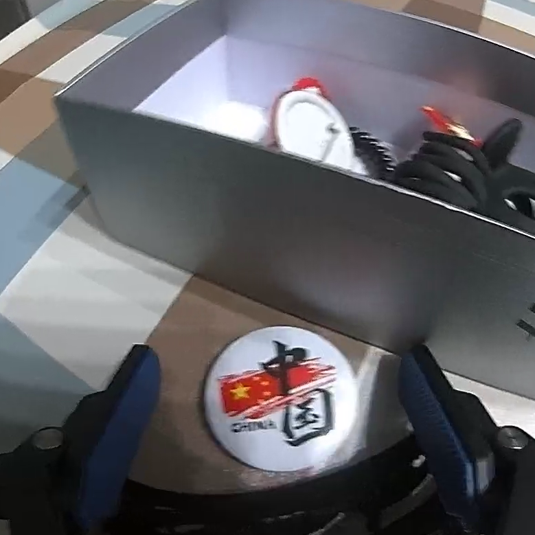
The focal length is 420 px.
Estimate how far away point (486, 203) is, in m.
0.112
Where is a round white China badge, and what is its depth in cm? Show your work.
Pixel: (288, 406)
Edge pixels: (202, 400), (358, 400)
Span in pixels = 358 - 202 = 156 px
Actual span: about 4.3 cm
Distance from the camera = focal length * actual span / span in pixels = 420 * 4.3 / 156 = 11.6 cm
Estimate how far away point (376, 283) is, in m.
0.101
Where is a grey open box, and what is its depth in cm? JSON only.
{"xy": [442, 245], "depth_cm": 8.2}
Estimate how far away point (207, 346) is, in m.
0.127
